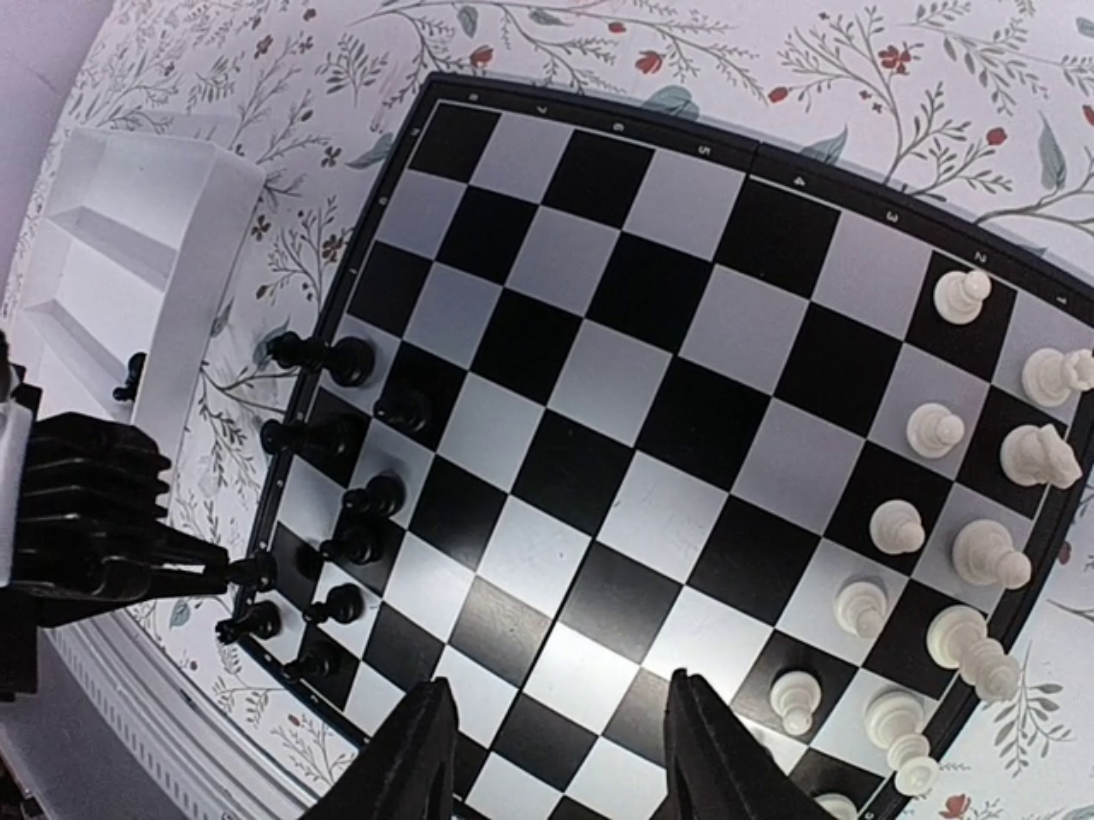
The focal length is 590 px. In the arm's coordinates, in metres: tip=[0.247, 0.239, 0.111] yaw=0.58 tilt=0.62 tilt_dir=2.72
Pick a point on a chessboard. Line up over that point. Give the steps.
Chessboard: pixel (655, 333)
Where the gripper would land: (655, 591)
Gap right in the image: about 0.002 m
Gap up in the image: about 0.080 m
Image right, in the arm's axes = (cos(yaw), sin(yaw)) = (cos(0.58), sin(0.58)) = (0.836, 0.548)
Image up, in the arm's axes = (-sin(yaw), cos(yaw)) = (-0.548, 0.836)
Move = gap right * image right + gap up * image up = 0.002 * (0.836, 0.548) + 0.080 * (-0.548, 0.836) = (-0.042, 0.068) m
Target = tip + move = (0.247, 0.239) + (-0.042, 0.068) = (0.205, 0.307) m
Length of the move = sqrt((-0.042)^2 + 0.068^2) = 0.080 m
Lined up before moving (within 0.02 m)? 0.080 >= 0.02, so no
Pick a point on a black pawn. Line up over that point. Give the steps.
Black pawn: pixel (260, 622)
Where the gripper would land: (655, 591)
Gap right in the image: about -0.171 m
Gap up in the image: about -0.030 m
Image right, in the arm's axes = (cos(yaw), sin(yaw)) = (cos(0.58), sin(0.58)) = (0.836, 0.548)
Image up, in the arm's axes = (-sin(yaw), cos(yaw)) = (-0.548, 0.836)
Move = gap right * image right + gap up * image up = -0.171 * (0.836, 0.548) + (-0.030) * (-0.548, 0.836) = (-0.127, -0.119) m
Target = tip + move = (0.247, 0.239) + (-0.127, -0.119) = (0.120, 0.120) m
Length of the move = sqrt((-0.127)^2 + (-0.119)^2) = 0.174 m
Lined up before moving (within 0.02 m)? 0.174 >= 0.02, so no
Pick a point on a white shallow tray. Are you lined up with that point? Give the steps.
White shallow tray: pixel (146, 217)
Where the gripper would land: (655, 591)
Gap right in the image: about -0.326 m
Gap up in the image: about 0.202 m
Image right, in the arm's axes = (cos(yaw), sin(yaw)) = (cos(0.58), sin(0.58)) = (0.836, 0.548)
Image up, in the arm's axes = (-sin(yaw), cos(yaw)) = (-0.548, 0.836)
Move = gap right * image right + gap up * image up = -0.326 * (0.836, 0.548) + 0.202 * (-0.548, 0.836) = (-0.383, -0.010) m
Target = tip + move = (0.247, 0.239) + (-0.383, -0.010) = (-0.136, 0.229) m
Length of the move = sqrt((-0.383)^2 + (-0.010)^2) = 0.383 m
Lined up (within 0.02 m)? 0.383 >= 0.02, so no
